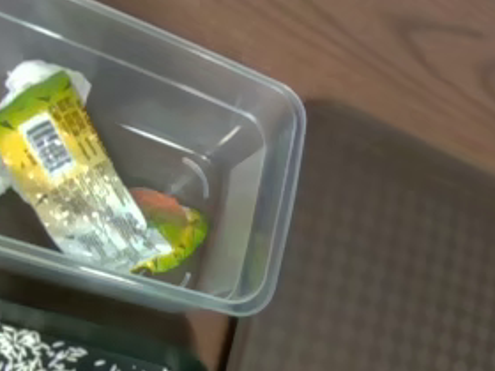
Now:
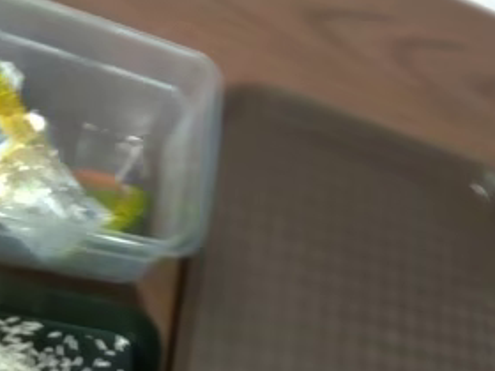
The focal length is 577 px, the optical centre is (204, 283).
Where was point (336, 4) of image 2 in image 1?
[426, 13]
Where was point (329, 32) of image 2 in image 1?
[414, 46]
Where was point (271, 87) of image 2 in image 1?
[347, 105]
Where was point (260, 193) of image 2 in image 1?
[323, 223]
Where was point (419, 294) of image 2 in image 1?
[472, 342]
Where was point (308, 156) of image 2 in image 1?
[377, 185]
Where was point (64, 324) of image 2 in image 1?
[110, 352]
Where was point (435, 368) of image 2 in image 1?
out of view
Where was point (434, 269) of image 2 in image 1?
[490, 317]
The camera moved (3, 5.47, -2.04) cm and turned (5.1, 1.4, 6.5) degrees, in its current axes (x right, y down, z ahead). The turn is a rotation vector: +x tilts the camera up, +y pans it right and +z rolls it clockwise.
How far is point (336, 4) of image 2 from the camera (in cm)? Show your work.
Same point in image 1: (426, 13)
Lens distortion: small
Corrected for the turn = (426, 13) rotated by (-5.1, -1.4, -6.5) degrees = (374, 54)
Shift in y = 54 − 4 = 50 px
Pixels from centre = 54 − 283 = -229 px
Depth = (focal length × move down − pixels from centre × move ahead) / shift = (577 × 5.47 − (-229) × (-2.04)) / 50 = (3156.19 − 467.16) / 50 = 2689.03 / 50 = 53.8 cm
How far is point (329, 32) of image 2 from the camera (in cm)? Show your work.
Same point in image 1: (414, 46)
Lens distortion: small
Corrected for the turn = (414, 46) rotated by (-5.1, -1.4, -6.5) degrees = (367, 85)
Shift in y = 85 − 32 = 53 px
Pixels from centre = 85 − 283 = -198 px
Depth = (focal length × move down − pixels from centre × move ahead) / shift = (577 × 5.47 − (-198) × (-2.04)) / 53 = (3156.19 − 403.92) / 53 = 2752.27 / 53 = 51.9 cm
